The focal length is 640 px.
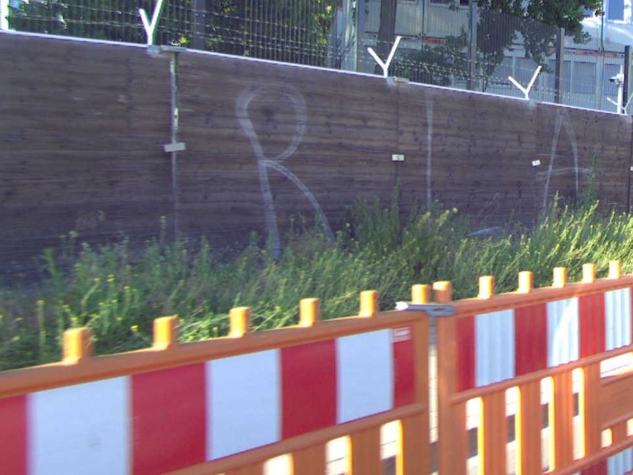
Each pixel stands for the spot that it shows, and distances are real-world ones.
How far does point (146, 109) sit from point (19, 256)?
58.5 inches

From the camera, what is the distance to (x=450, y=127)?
761cm

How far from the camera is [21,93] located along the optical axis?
17.4 feet

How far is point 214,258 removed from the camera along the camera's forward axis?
6.00 m

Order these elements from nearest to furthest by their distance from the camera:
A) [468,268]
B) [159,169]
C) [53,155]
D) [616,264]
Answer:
[53,155] → [159,169] → [468,268] → [616,264]

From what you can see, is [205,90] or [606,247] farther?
[606,247]

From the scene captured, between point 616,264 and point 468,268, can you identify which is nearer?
point 468,268

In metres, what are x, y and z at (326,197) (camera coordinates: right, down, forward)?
(0.12, -0.41, 6.75)

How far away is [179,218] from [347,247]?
61.8 inches

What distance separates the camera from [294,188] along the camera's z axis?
21.5ft

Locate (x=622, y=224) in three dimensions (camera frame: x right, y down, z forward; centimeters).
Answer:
(401, -14, 791)

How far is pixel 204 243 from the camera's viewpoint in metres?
6.14

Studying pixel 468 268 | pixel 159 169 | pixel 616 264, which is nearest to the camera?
pixel 159 169

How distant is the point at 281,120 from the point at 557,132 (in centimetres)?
447

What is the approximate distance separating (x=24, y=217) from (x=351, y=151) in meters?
3.06

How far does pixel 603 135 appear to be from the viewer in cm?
923

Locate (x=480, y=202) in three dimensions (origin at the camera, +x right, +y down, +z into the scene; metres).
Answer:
(2.09, -0.41, 7.94)

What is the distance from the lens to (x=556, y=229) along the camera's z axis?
288 inches

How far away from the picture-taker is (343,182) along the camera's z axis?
22.5 ft

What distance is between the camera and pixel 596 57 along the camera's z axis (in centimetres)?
2332

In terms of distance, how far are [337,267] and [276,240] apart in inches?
40.1

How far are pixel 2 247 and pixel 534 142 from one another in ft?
20.6
